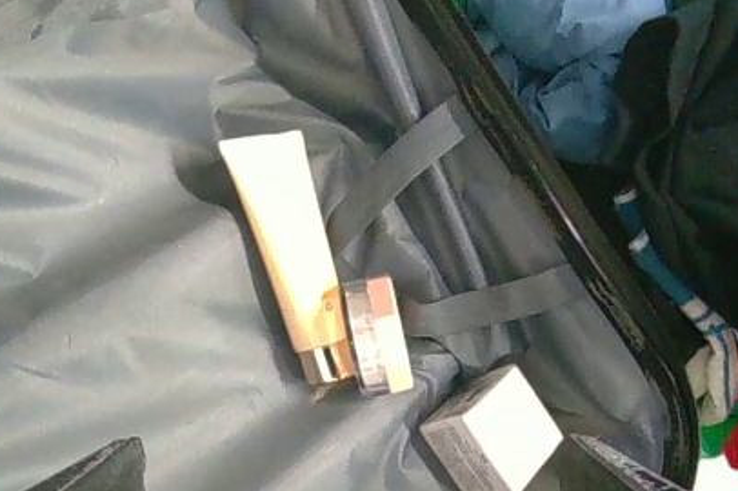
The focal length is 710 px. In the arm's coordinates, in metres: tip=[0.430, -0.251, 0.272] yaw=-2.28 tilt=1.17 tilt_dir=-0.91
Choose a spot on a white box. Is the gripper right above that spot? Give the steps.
White box: pixel (495, 435)
Where the gripper would land: (154, 489)
Gap right in the image ≈ 0.187 m
Gap up in the image ≈ 0.033 m
Image right, in the arm's axes = (cos(yaw), sin(yaw)) = (cos(-2.28), sin(-2.28)) = (-0.651, -0.759)
Image up, in the arm's axes = (-sin(yaw), cos(yaw)) = (0.759, -0.651)
Move = gap right * image right + gap up * image up = 0.187 * (-0.651, -0.759) + 0.033 * (0.759, -0.651) = (-0.097, -0.163) m
Target = tip + move = (0.430, -0.251) + (-0.097, -0.163) = (0.333, -0.414) m
Length of the move = sqrt((-0.097)^2 + (-0.163)^2) = 0.190 m
Lined up (within 0.02 m)? 0.190 >= 0.02, so no
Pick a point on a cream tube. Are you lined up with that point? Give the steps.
Cream tube: pixel (269, 168)
Where the gripper would land: (154, 489)
Gap right in the image ≈ 0.048 m
Gap up in the image ≈ 0.176 m
Image right, in the arm's axes = (cos(yaw), sin(yaw)) = (cos(-2.28), sin(-2.28)) = (-0.651, -0.759)
Image up, in the arm's axes = (-sin(yaw), cos(yaw)) = (0.759, -0.651)
Move = gap right * image right + gap up * image up = 0.048 * (-0.651, -0.759) + 0.176 * (0.759, -0.651) = (0.102, -0.151) m
Target = tip + move = (0.430, -0.251) + (0.102, -0.151) = (0.532, -0.402) m
Length of the move = sqrt(0.102^2 + (-0.151)^2) = 0.182 m
Lined up (within 0.02 m)? 0.182 >= 0.02, so no
